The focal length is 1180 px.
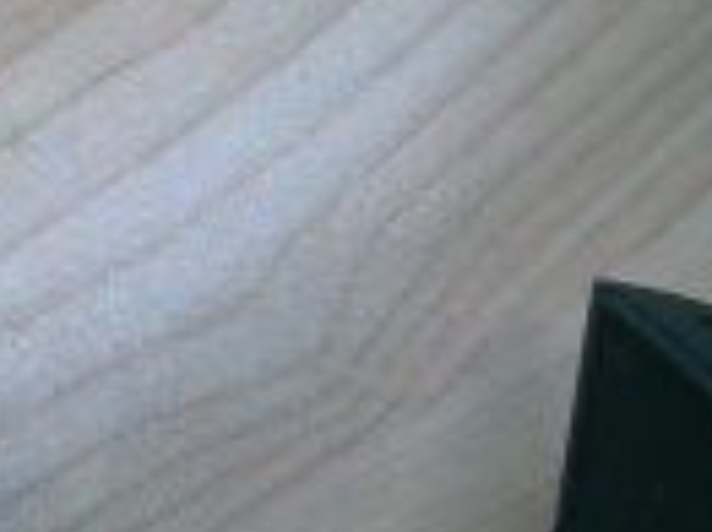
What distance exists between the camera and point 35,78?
131 mm

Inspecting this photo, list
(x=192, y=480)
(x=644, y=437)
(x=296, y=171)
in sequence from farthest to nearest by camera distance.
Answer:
(x=296, y=171) > (x=192, y=480) > (x=644, y=437)

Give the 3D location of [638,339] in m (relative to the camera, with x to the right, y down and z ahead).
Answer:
(0.019, 0.005, 0.089)

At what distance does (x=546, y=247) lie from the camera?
0.130 meters

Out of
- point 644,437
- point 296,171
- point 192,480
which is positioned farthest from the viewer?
point 296,171

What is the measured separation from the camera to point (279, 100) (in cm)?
13.5

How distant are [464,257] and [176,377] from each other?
0.033 metres

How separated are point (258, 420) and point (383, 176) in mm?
33

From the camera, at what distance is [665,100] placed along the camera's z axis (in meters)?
0.143

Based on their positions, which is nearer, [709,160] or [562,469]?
[562,469]

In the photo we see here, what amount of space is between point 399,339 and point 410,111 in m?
0.029

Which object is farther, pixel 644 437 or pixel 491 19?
pixel 491 19

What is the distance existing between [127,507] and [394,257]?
0.128ft

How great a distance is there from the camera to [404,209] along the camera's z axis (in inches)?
5.10

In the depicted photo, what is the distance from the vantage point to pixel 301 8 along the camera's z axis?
0.466 feet

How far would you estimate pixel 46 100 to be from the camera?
0.129m

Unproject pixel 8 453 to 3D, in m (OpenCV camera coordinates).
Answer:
(-0.033, 0.018, 0.107)

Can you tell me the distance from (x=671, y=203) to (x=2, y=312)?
0.072 metres

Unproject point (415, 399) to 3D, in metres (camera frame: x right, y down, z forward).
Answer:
(0.005, 0.013, 0.118)

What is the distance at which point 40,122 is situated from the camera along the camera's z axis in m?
0.128

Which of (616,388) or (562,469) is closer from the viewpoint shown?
(616,388)

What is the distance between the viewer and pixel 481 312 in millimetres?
124

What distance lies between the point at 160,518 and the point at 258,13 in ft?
0.207
